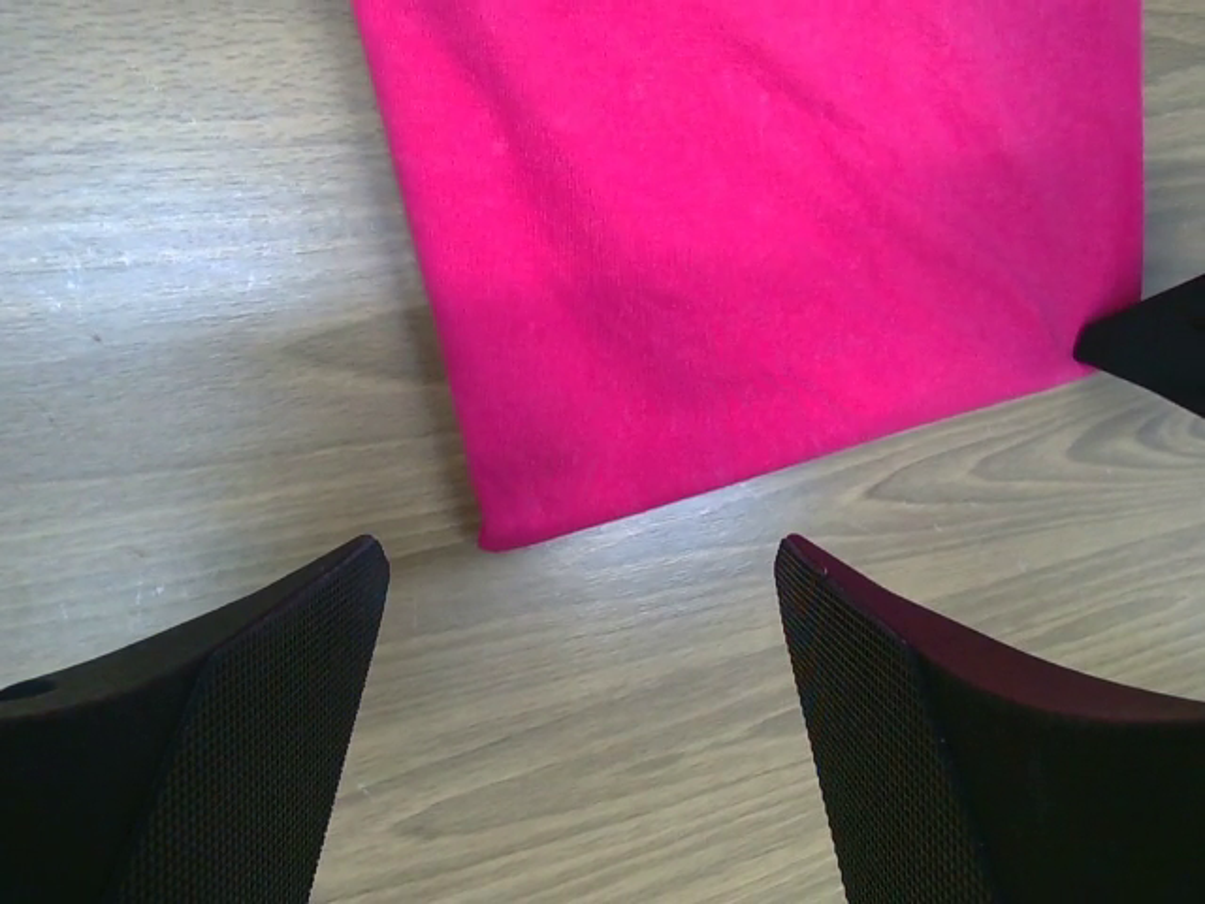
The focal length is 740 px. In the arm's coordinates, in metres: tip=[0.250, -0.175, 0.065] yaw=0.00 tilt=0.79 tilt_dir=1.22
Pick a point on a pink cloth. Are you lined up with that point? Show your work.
Pink cloth: at (735, 240)
Going straight down, the gripper lands at: (526, 499)
Gap right in the picture ~ 0.058 m
Gap up in the picture ~ 0.068 m
Picture right, in the arm's axes = (cos(yaw), sin(yaw)) = (cos(0.00), sin(0.00)) = (1.000, 0.000)
Picture up, in the arm's axes = (-sin(yaw), cos(yaw)) = (0.000, 1.000)
Move = gap right * picture right + gap up * picture up = 0.058 * (1.000, 0.000) + 0.068 * (0.000, 1.000) = (0.058, 0.068) m
New position = tip + move = (0.250, -0.175) + (0.058, 0.068) = (0.308, -0.107) m
Length of the move = sqrt(0.058**2 + 0.068**2) = 0.089 m
Lined up (within 0.02 m)? 0.089 >= 0.02, so no
